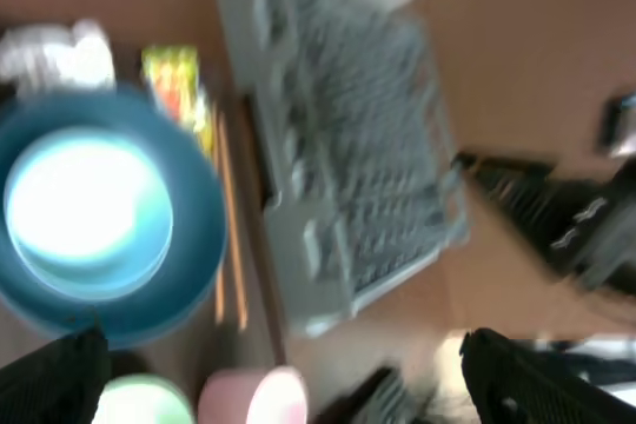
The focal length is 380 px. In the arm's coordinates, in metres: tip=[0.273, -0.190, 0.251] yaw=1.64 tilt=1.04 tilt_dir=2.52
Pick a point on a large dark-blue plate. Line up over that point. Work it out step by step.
Large dark-blue plate: at (137, 317)
Spot straight below the gripper: (6, 324)
Error right in the picture ≈ 0.085 m
Error up in the picture ≈ 0.006 m
Picture right, in the arm's axes = (cos(yaw), sin(yaw)) = (cos(1.64), sin(1.64)) = (-0.069, 0.998)
Picture up, in the arm's axes = (-sin(yaw), cos(yaw)) = (-0.998, -0.069)
Move = error right · picture right + error up · picture up = 0.085 · (-0.069, 0.998) + 0.006 · (-0.998, -0.069) = (-0.012, 0.084) m
Goal = tip + move = (0.273, -0.190) + (-0.012, 0.084) = (0.261, -0.106) m
Distance to move = √((-0.012)² + 0.084²) = 0.085 m
Already lined up (within 0.02 m)? 0.085 ≥ 0.02, so no
